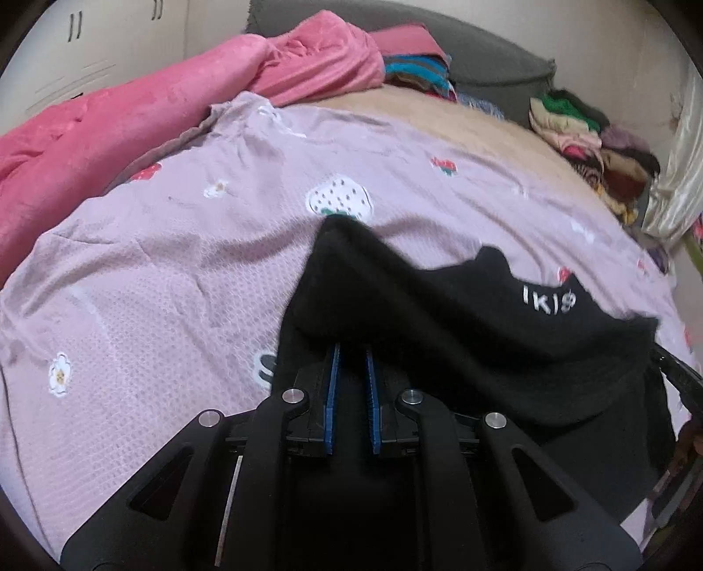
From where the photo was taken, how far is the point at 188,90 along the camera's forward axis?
11.82 inches

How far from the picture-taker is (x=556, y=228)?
0.33m

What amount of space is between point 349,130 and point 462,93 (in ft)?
4.84

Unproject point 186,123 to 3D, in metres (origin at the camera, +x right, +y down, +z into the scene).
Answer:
(-0.259, -0.247, 0.317)

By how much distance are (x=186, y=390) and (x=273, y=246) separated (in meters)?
0.11

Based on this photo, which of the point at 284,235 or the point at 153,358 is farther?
the point at 284,235

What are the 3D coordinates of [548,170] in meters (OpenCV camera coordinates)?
(0.661, -0.367, 0.676)

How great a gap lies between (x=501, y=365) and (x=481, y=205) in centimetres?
24.1

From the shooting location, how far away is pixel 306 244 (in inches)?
7.79

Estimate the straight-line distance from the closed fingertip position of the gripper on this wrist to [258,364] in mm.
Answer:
55

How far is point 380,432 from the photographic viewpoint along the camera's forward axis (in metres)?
0.07

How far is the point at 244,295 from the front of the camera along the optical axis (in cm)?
16.3

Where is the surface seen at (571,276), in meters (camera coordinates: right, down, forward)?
(0.247, -0.004, 0.230)

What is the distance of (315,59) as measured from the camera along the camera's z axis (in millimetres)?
634

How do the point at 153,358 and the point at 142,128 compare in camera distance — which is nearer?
the point at 153,358

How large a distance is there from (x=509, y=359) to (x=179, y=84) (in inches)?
21.46

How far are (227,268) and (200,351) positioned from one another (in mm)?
59

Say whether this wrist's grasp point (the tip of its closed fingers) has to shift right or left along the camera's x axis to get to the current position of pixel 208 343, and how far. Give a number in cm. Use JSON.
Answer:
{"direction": "left", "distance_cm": 8.3}

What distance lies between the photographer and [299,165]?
0.27m

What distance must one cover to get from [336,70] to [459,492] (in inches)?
37.44

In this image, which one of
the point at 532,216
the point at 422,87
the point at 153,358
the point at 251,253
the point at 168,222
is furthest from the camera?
the point at 422,87

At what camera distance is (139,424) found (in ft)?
0.33

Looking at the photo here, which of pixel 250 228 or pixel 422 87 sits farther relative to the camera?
pixel 422 87

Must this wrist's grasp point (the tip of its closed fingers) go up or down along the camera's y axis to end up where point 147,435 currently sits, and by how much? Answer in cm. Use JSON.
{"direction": "down", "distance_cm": 5.1}

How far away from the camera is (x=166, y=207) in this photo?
0.751 feet

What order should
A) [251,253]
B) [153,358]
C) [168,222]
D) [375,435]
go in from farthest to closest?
[168,222] → [251,253] → [153,358] → [375,435]

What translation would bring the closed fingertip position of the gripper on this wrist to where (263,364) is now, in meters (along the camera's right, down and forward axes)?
(-0.049, 0.013, 0.012)
